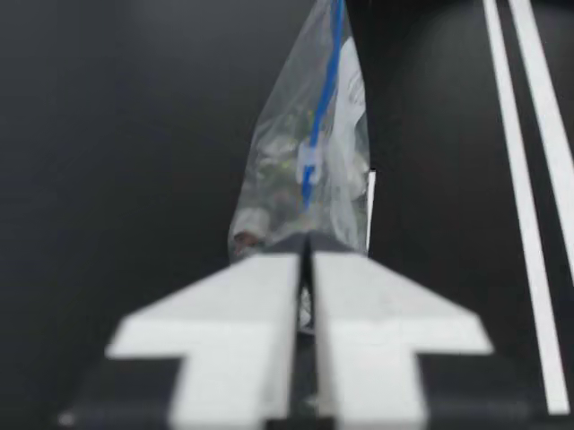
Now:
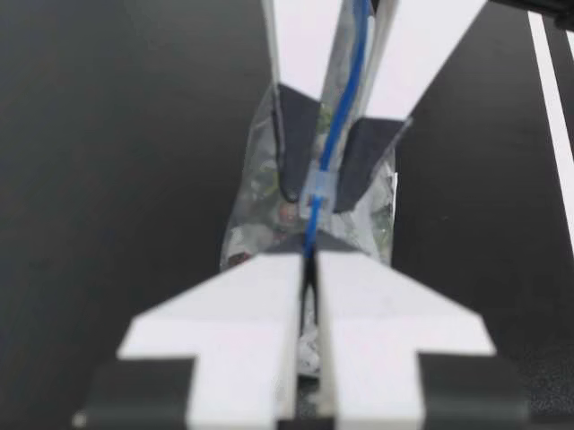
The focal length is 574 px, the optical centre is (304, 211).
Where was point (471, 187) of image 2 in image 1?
[437, 183]
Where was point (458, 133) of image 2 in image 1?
[427, 138]
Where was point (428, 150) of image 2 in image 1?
[401, 153]
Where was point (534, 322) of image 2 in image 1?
[489, 292]
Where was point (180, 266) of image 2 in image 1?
[191, 250]
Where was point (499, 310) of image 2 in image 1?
[460, 283]
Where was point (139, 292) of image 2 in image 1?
[157, 271]
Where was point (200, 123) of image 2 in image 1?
[204, 131]
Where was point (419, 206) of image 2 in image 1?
[393, 199]
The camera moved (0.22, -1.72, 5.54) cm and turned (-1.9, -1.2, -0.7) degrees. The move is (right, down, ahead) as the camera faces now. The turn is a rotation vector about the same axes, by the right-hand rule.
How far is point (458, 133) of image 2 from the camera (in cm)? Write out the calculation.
Match in image 1: (427, 138)
Lens distortion: small
Corrected for the turn = (427, 138) rotated by (1.9, 1.2, 0.7) degrees = (441, 120)
Disparity in x = 441 - 458 = -17 px
Pixels from centre = 441 - 304 = 137 px
Depth = (focal length * move right - pixels from centre * move ahead) / disparity = (574 * 0.22 - 137 * 5.54) / (-17) = (126.28 - 758.98) / (-17) = -632.7 / (-17) = 37.2 cm
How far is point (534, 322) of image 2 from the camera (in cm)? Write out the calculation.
Match in image 1: (489, 292)
Lens distortion: small
Corrected for the turn = (489, 292) rotated by (1.9, 1.2, 0.7) degrees = (501, 275)
Disparity in y = 275 - 322 = -47 px
Pixels from centre = 275 - 211 = 64 px
Depth = (focal length * move down - pixels from centre * move ahead) / disparity = (574 * (-1.72) - 64 * 5.54) / (-47) = (-987.28 - 354.56) / (-47) = -1341.84 / (-47) = 28.5 cm
